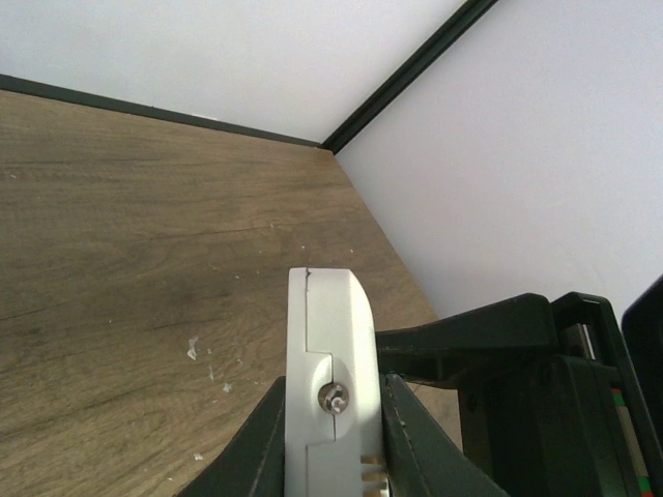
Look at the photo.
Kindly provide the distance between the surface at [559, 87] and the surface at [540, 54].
roughly 6.6 centimeters
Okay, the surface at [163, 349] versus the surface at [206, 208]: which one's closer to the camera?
the surface at [163, 349]
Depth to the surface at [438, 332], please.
roughly 13.4 centimeters
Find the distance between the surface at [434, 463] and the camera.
roughly 6.0 centimeters
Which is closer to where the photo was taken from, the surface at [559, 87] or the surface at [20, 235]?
the surface at [20, 235]
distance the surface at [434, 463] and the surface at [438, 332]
roughly 7.6 centimeters
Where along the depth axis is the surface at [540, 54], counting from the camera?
roughly 67.0 centimeters
